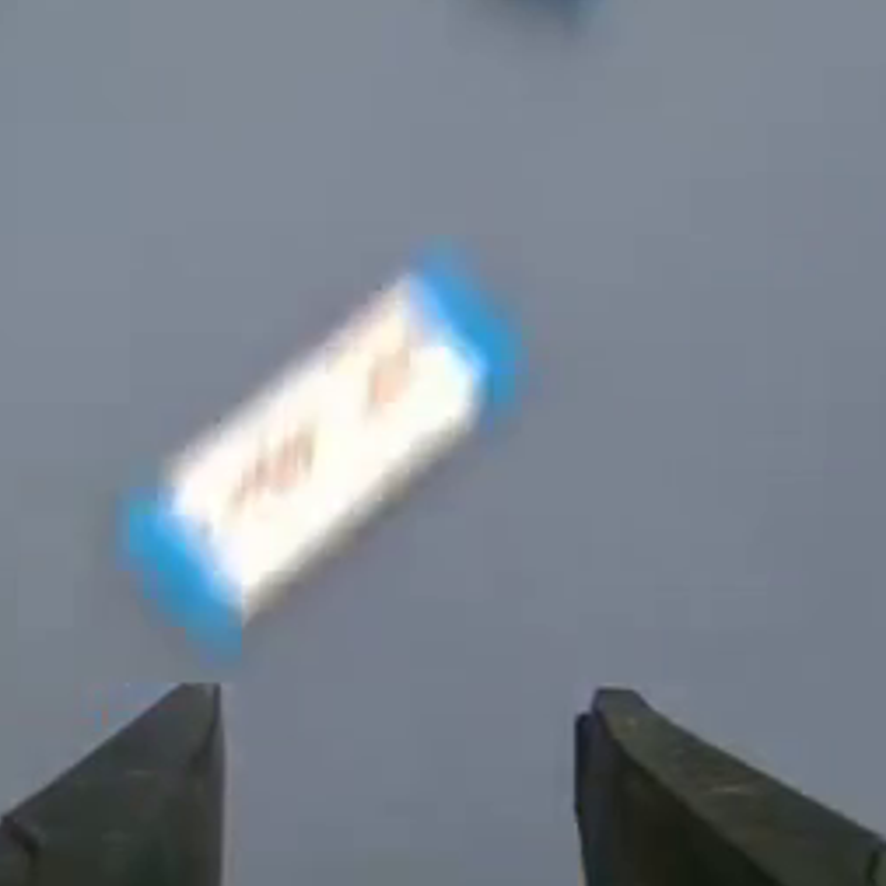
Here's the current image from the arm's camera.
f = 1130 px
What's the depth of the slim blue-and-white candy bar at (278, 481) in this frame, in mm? 245 mm
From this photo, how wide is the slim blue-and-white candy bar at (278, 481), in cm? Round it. 4 cm
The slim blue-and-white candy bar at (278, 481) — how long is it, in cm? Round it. 10 cm
